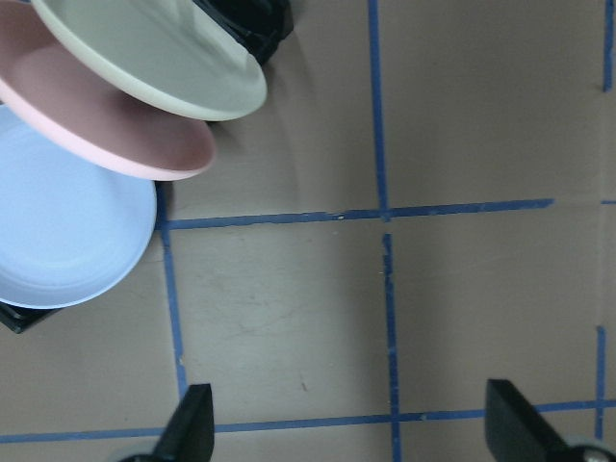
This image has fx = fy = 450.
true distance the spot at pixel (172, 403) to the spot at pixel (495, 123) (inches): 18.7
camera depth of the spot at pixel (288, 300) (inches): 19.7
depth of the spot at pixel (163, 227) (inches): 19.2
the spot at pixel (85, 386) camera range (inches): 20.1
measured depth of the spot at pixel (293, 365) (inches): 20.1
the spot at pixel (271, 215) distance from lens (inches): 19.1
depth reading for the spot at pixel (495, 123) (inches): 18.7
